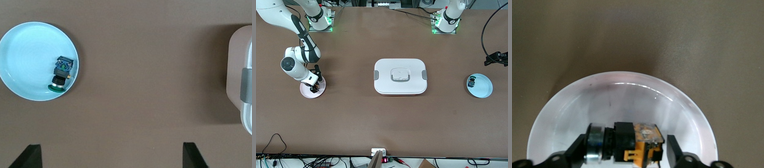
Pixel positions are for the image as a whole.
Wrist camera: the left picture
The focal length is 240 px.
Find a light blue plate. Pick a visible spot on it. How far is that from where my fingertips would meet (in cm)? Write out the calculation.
Where the fingertips would meet: at (114, 147), depth ≈ 16.4 cm
Light blue plate: at (22, 55), depth ≈ 54.7 cm
Ahead = object depth - fingertip depth = 54.7 - 16.4 = 38.3 cm
Right of the fingertips ≈ -23.4 cm
Down from the fingertips ≈ -6.6 cm
Distance = √(ahead² + right² + down²) = √(38.3² + (-23.4)² + (-6.6)²) = 45.4 cm
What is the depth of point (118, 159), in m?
0.618
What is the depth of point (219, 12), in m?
0.546
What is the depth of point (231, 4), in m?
0.543
